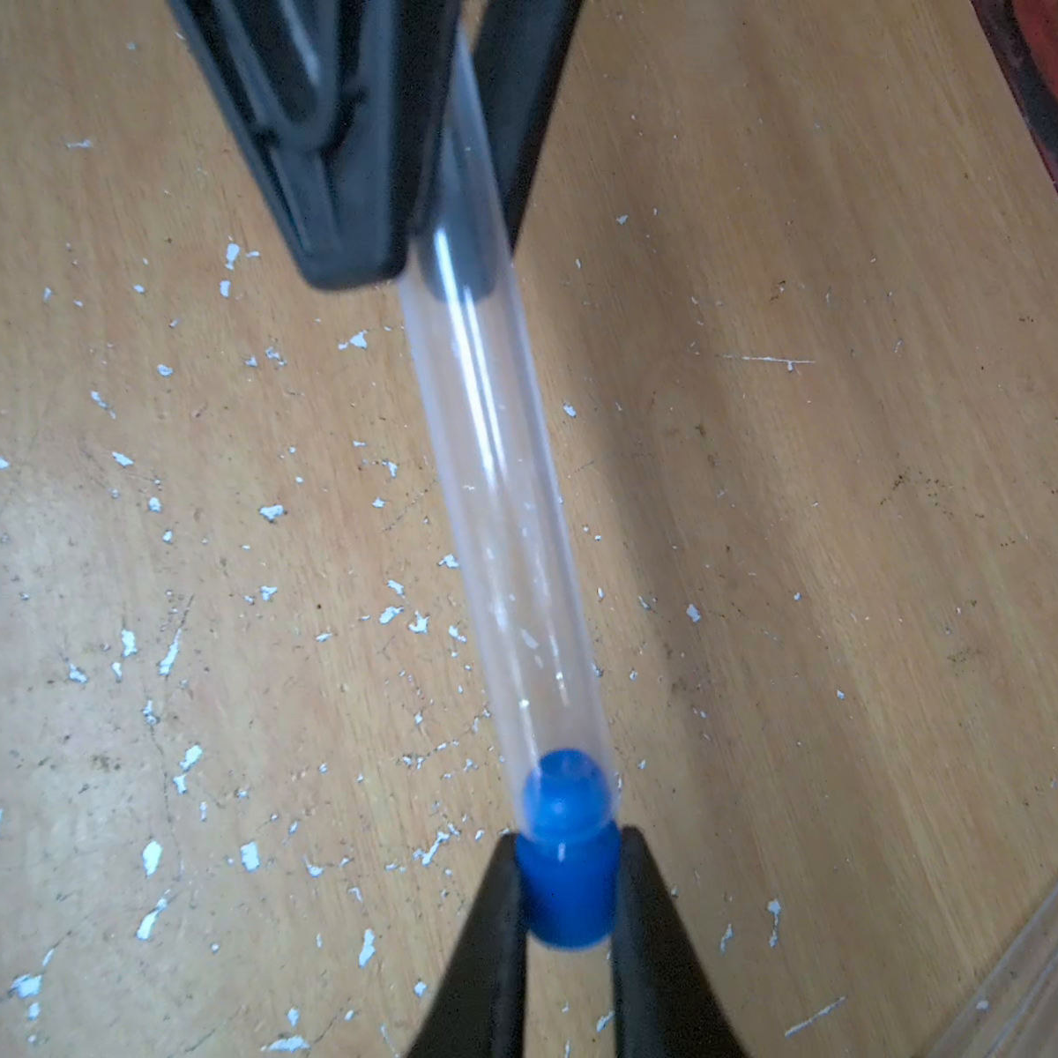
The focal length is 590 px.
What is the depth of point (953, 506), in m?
0.328
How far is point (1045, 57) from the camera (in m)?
0.442
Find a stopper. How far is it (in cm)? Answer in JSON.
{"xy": [564, 892], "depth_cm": 8.3}
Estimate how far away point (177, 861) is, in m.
0.194
